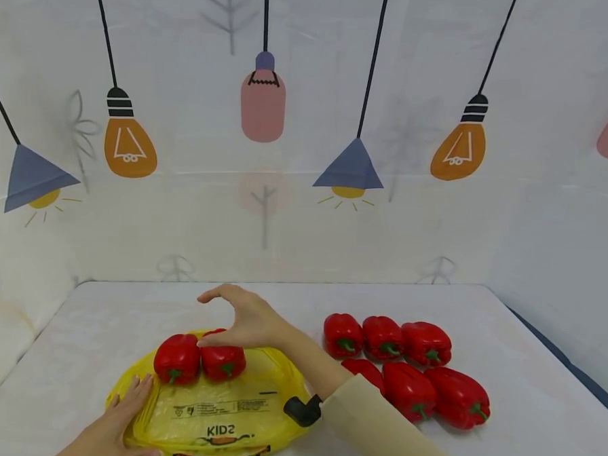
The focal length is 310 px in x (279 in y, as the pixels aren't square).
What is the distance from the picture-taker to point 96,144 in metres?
0.54

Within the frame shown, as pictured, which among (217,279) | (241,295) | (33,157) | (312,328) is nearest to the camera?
(241,295)

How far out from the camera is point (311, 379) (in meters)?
0.38

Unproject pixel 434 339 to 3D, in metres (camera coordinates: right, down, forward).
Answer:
(0.225, 0.218, 0.578)

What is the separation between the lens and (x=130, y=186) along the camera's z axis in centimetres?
58.0

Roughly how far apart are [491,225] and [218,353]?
0.62 meters

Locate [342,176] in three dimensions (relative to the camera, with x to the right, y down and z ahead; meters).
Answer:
(0.074, -0.113, 0.626)

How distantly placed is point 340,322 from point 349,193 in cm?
28.0

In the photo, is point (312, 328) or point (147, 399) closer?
point (147, 399)

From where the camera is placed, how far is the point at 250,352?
22.41 inches

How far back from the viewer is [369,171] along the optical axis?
2.049ft

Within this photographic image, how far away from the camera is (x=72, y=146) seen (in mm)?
531

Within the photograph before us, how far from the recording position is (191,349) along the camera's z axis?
495 millimetres

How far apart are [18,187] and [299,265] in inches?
22.80

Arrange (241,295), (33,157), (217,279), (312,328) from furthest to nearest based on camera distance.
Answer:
(217,279), (312,328), (33,157), (241,295)

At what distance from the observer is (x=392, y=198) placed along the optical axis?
2.192 ft

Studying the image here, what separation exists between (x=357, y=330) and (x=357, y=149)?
14.55 inches

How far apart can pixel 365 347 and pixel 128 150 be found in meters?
0.59

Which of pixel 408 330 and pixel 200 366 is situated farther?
pixel 408 330

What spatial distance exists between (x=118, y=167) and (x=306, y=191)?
369mm

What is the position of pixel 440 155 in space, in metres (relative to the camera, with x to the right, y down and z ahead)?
(0.253, -0.152, 0.632)

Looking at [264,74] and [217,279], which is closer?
[264,74]

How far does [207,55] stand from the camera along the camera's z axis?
1.575 ft
